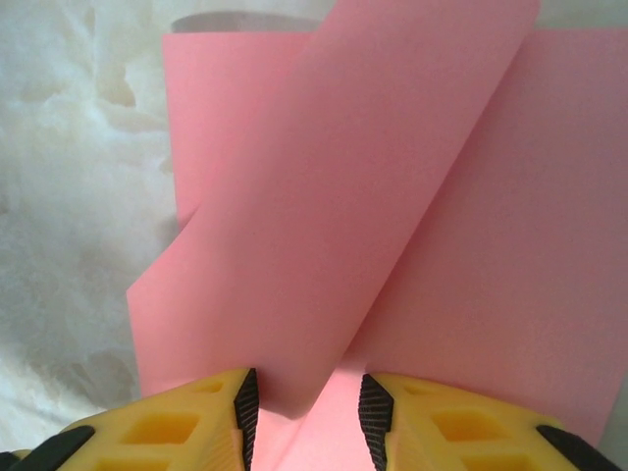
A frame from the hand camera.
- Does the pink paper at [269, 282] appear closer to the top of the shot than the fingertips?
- yes
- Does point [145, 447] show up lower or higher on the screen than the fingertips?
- lower
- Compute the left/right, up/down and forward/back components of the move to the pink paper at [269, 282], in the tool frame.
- left 11 millimetres / up 26 millimetres / forward 5 millimetres
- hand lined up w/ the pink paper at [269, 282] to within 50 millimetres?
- yes
